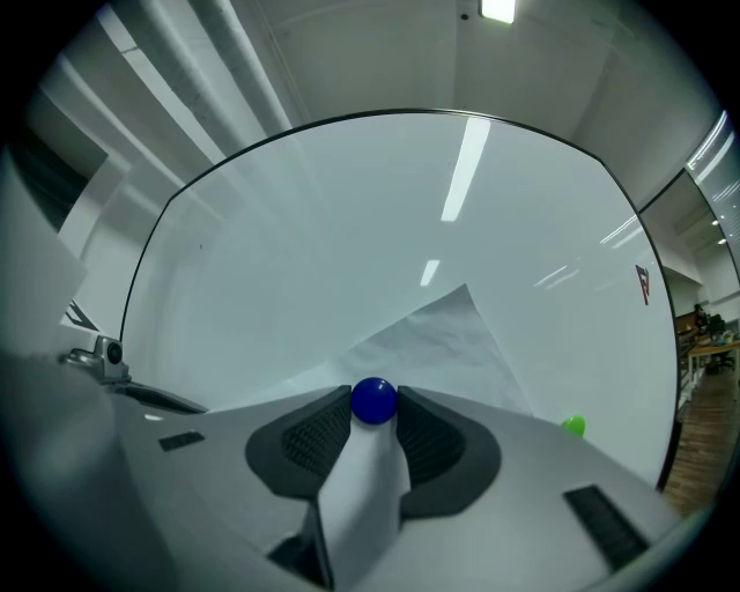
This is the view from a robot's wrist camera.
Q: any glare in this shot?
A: Yes, the ceiling lights reflect as bright streaks on the glossy white board.
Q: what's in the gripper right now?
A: a round, shiny blue object
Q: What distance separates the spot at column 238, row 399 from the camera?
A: 11.3 centimetres
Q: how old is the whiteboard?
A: can't tell from a photo
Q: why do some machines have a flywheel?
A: It stores rotational energy and smooths out changes in speed.
